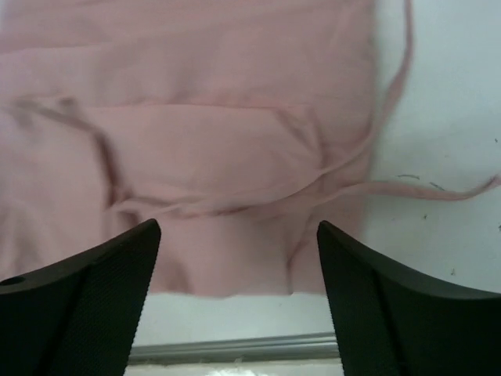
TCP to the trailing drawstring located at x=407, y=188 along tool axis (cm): 6.8
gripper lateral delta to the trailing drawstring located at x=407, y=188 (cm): right: 12.5
